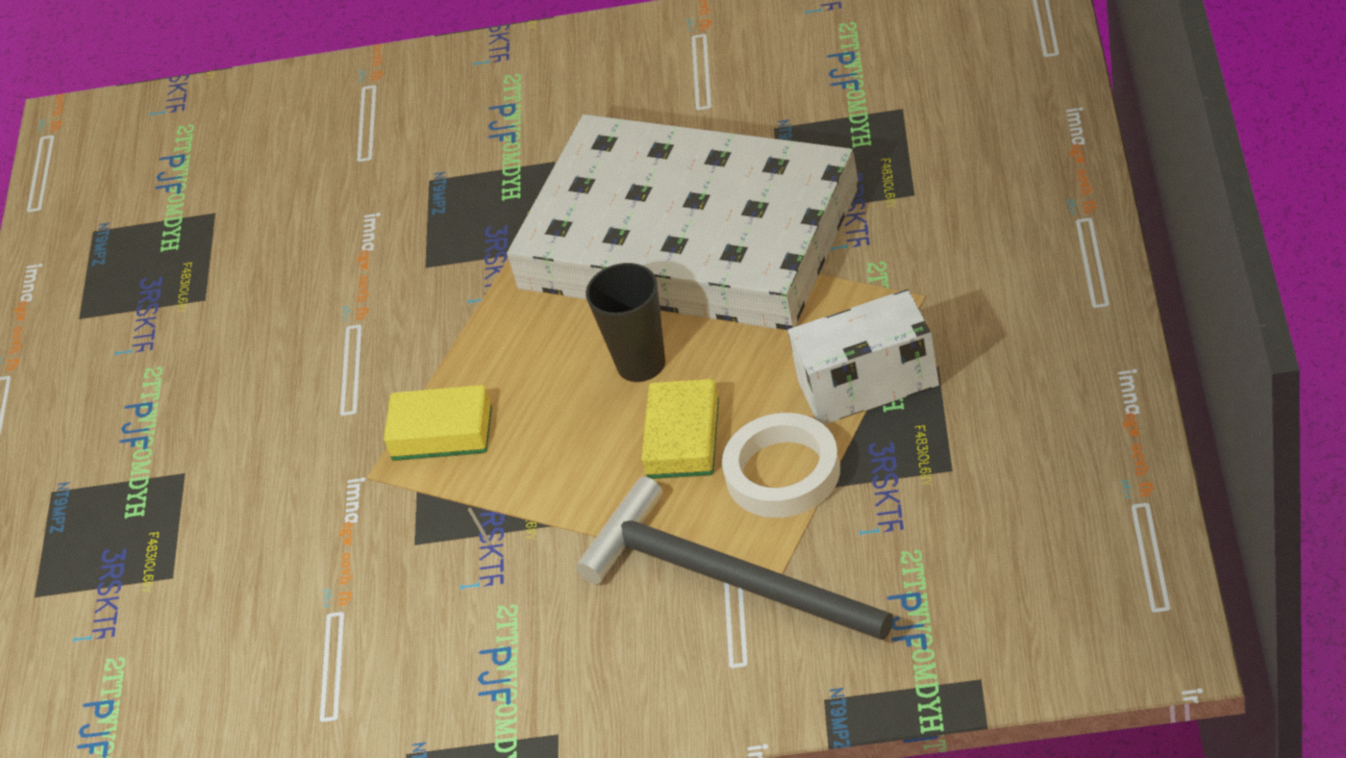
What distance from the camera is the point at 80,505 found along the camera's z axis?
8.734ft

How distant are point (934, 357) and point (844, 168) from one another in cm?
26.8

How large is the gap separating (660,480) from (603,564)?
121 millimetres

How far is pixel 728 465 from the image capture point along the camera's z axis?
99.21 inches

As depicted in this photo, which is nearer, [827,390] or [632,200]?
[827,390]

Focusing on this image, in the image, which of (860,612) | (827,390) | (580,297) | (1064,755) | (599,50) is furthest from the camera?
(1064,755)

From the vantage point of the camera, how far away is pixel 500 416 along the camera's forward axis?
2.643 metres

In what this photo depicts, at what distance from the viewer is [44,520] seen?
265.6 cm

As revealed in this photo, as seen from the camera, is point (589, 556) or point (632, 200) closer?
point (589, 556)

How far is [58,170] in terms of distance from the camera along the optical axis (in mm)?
3011

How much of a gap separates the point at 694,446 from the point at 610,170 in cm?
37.3

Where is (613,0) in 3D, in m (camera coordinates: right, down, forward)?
(-0.094, -0.599, 4.349)

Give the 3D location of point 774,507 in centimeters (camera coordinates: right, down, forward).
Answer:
(9.2, 11.6, 248.9)

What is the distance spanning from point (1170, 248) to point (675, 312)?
489mm

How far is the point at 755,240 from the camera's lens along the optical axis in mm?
2672

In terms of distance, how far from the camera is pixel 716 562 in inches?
96.22

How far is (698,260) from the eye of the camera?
266.7cm
